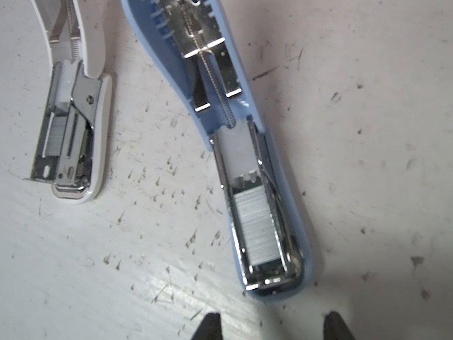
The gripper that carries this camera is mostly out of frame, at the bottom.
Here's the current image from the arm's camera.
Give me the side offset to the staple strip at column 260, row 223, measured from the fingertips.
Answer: Left 0.3 centimetres
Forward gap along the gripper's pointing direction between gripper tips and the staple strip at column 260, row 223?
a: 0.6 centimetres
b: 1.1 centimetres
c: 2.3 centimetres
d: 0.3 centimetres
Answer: c
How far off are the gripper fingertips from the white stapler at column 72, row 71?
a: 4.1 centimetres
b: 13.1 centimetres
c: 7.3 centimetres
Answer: b
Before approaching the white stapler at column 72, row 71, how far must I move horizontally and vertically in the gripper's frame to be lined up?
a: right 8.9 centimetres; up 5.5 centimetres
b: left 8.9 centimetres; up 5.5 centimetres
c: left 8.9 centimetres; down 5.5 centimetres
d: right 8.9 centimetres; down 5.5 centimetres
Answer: b
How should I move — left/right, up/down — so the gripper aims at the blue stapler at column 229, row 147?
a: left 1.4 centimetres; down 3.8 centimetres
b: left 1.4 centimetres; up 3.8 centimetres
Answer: b
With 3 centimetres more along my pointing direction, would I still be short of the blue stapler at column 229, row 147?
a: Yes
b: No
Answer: a
